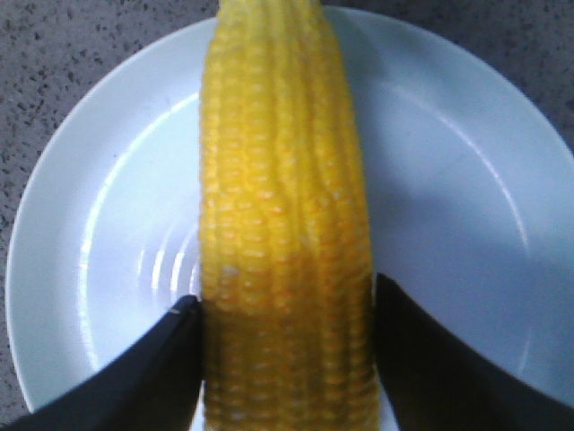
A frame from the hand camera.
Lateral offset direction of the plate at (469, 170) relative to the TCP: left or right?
right
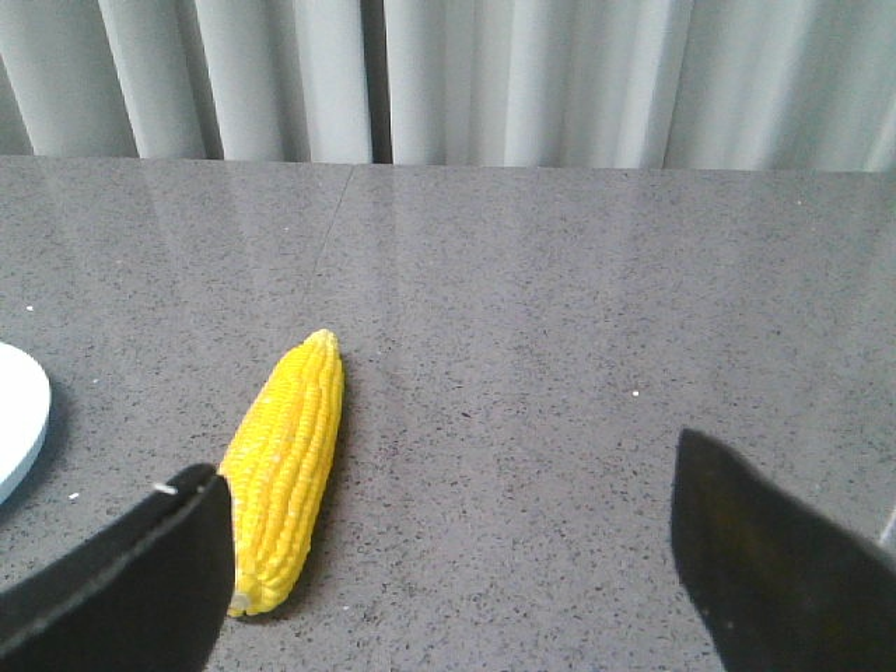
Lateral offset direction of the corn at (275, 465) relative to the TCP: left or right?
left
